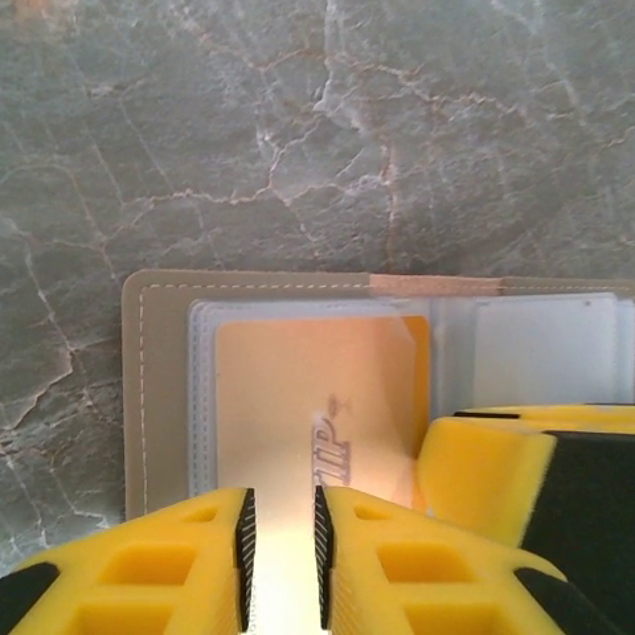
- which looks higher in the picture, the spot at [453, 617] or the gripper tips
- The gripper tips are higher in the picture.
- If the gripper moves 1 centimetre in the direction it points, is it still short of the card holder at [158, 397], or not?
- Yes.
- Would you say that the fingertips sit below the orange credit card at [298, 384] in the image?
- Yes.
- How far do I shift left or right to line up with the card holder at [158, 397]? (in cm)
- I'd say 2.7 centimetres to the left.
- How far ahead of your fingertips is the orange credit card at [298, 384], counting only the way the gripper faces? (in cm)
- Something like 3.0 centimetres.
